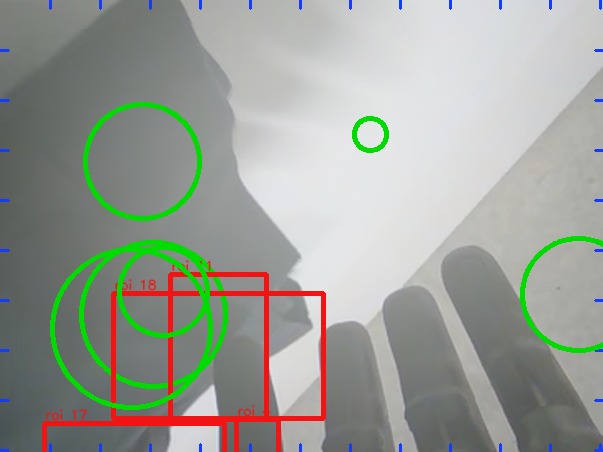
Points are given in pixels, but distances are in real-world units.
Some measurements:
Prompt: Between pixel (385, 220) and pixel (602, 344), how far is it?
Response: 19 centimetres

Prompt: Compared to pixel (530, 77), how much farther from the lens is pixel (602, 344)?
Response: 7 centimetres

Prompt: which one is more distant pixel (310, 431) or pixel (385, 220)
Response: pixel (310, 431)

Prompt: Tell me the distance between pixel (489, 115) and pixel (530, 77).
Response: 4 centimetres

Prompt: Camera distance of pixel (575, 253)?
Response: 51 centimetres

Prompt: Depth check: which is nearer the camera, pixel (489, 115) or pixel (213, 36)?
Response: pixel (213, 36)

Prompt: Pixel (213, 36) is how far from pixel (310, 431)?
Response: 47 centimetres

